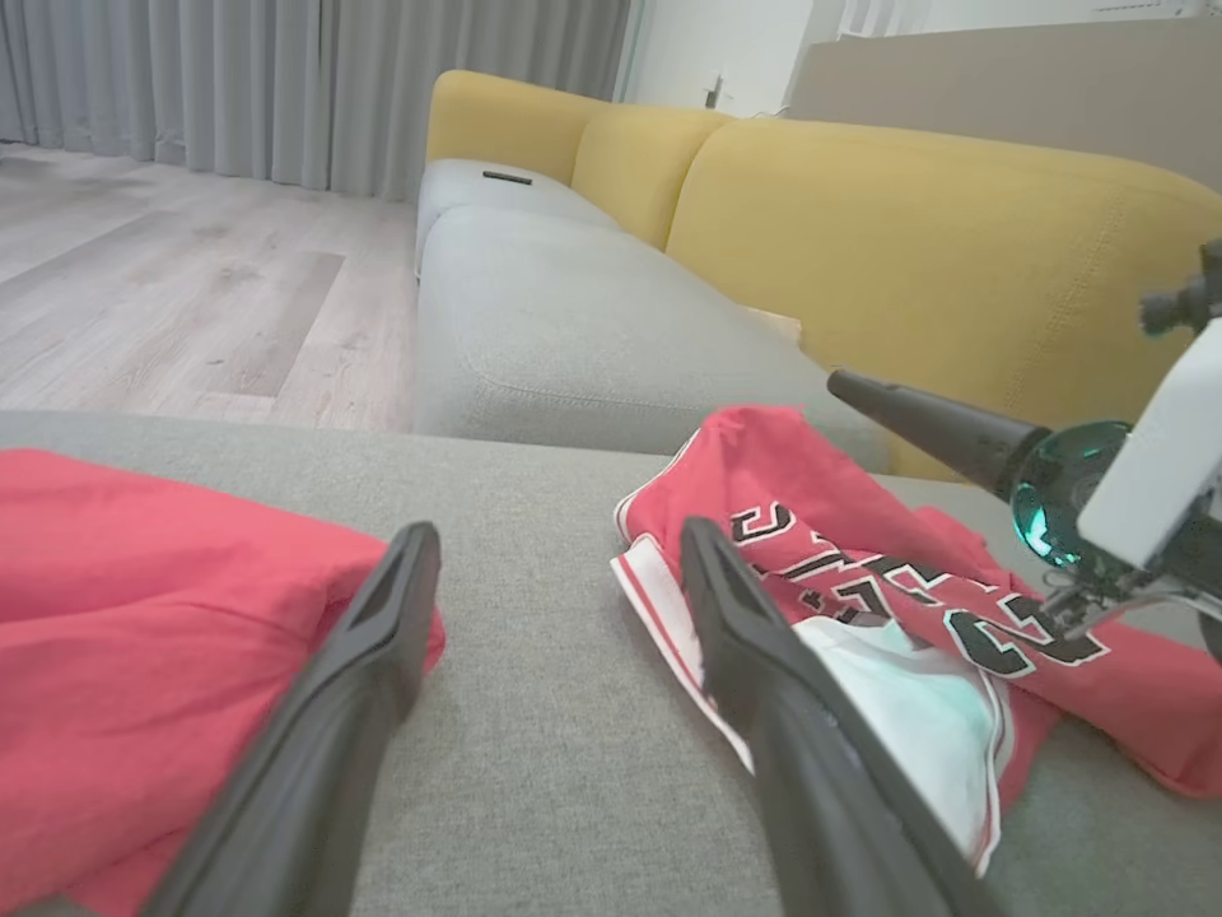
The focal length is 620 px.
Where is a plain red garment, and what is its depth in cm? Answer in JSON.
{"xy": [852, 555], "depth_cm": 32.0}
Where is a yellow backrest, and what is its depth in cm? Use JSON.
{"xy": [642, 138], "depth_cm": 182.5}
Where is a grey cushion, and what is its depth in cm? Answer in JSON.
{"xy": [563, 804], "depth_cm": 20.9}
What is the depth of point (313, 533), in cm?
24.5
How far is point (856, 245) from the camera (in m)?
0.928
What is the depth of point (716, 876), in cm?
19.9
